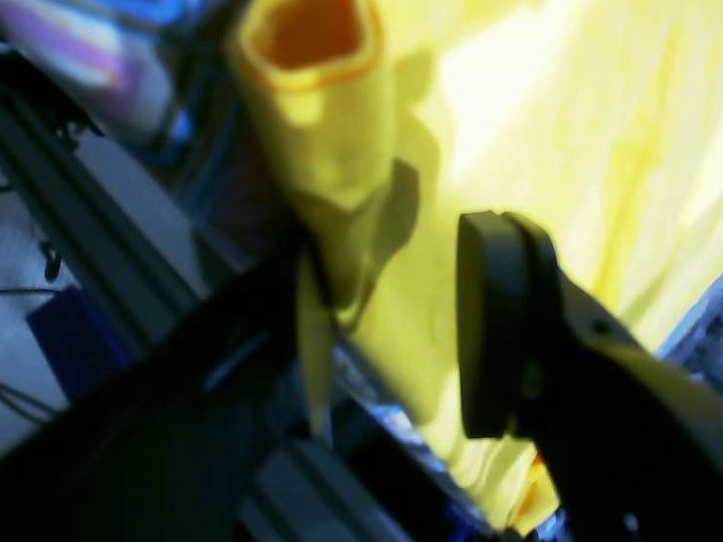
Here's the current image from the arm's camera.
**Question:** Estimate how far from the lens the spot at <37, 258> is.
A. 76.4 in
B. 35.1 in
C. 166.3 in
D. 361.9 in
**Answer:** B.

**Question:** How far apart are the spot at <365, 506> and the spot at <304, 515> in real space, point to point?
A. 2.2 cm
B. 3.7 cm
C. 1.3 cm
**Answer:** B.

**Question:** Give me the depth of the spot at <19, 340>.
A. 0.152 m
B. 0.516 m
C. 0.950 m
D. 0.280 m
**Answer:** C.

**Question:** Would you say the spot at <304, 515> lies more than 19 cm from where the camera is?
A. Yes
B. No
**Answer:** A.

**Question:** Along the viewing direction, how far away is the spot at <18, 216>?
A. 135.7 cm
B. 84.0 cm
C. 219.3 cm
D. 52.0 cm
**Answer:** B.

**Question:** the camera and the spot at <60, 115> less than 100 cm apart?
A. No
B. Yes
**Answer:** B.

